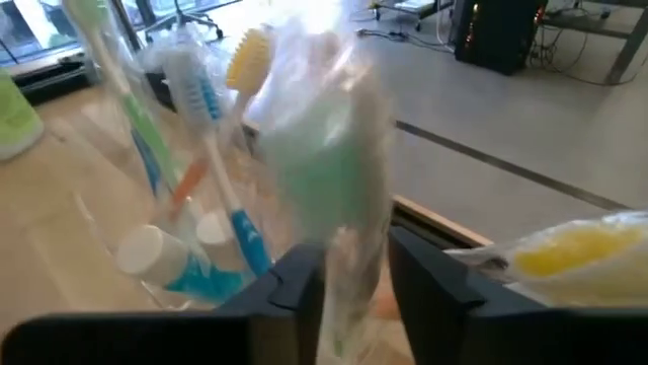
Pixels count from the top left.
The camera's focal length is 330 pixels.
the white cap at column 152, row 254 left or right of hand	left
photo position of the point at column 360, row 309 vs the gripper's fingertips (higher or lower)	lower
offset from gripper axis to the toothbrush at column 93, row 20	left: 13.0 cm, then up: 7.4 cm
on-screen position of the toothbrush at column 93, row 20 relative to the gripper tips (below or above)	above
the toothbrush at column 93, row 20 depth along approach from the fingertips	8.5 cm
